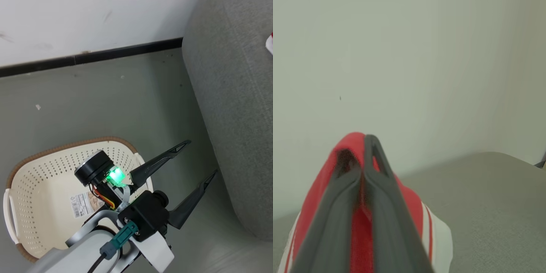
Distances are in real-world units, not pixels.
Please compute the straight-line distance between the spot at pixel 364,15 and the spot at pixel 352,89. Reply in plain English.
They're about 12.1 cm apart.
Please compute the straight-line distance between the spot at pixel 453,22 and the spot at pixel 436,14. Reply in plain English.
They're about 4.7 cm apart.
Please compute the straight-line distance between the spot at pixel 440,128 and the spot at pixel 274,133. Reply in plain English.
They're about 40.1 cm apart.
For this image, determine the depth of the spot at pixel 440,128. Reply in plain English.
Estimated at 62.4 cm.
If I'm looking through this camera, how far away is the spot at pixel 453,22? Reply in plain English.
Somewhere near 48.4 cm.
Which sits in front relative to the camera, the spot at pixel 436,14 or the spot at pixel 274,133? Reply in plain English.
It's the spot at pixel 274,133.
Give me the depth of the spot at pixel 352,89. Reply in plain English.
Maybe 41.4 cm.
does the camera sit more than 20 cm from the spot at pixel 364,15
yes
